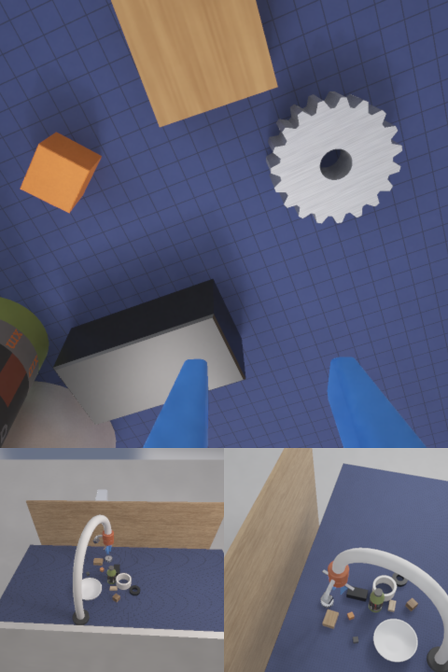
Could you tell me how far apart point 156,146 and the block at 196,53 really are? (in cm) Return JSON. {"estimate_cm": 4.9}
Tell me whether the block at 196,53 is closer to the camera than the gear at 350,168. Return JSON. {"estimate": true}
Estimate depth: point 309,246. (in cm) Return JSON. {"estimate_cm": 20.4}
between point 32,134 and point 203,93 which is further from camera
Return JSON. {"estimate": "point 32,134"}
